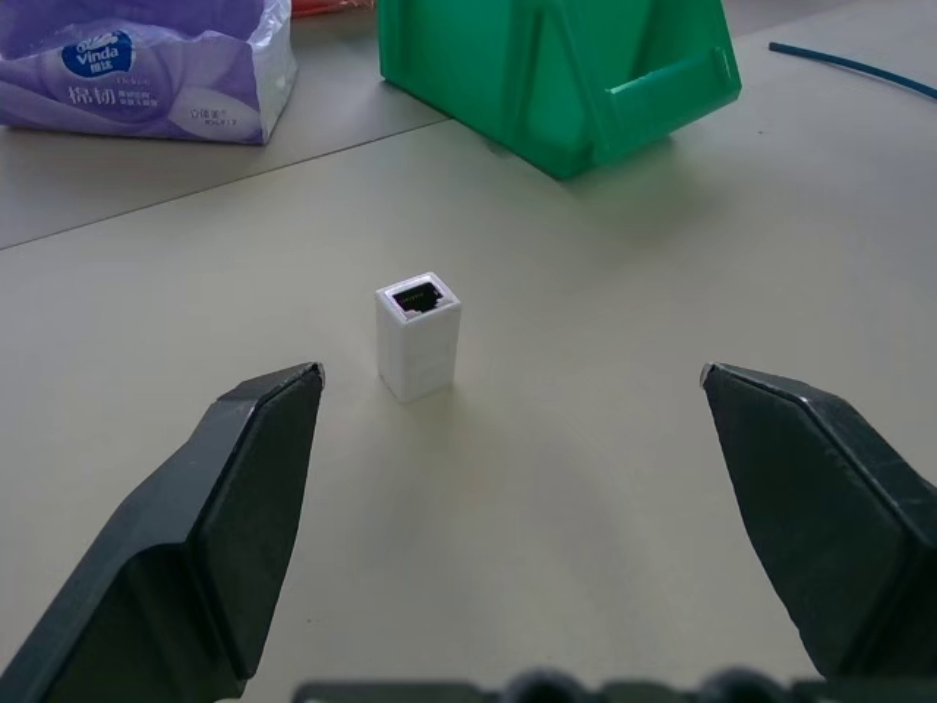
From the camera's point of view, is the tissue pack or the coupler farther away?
the tissue pack
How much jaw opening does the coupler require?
0.025 m
